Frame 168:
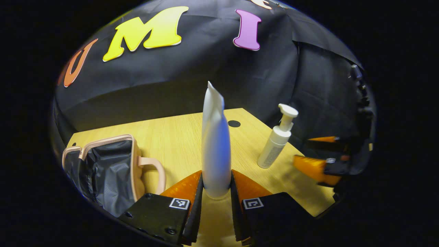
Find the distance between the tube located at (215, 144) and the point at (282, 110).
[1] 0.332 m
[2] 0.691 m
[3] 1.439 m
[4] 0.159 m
4
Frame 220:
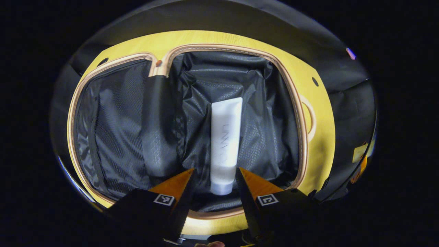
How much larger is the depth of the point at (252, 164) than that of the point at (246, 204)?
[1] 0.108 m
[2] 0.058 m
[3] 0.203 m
1
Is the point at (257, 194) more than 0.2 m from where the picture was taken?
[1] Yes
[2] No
2
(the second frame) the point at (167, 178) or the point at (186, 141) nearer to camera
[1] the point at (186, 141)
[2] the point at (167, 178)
2
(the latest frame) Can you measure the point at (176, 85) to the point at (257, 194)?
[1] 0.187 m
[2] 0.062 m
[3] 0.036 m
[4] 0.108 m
1
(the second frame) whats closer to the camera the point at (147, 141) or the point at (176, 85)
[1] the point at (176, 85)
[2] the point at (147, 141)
2
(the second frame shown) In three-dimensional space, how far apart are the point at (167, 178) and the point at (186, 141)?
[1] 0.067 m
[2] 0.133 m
1
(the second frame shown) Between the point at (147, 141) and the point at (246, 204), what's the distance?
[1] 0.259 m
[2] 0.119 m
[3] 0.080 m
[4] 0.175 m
2
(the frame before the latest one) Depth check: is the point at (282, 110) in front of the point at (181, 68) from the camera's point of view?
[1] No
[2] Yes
2
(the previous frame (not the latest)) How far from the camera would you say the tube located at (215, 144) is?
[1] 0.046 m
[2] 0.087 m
2
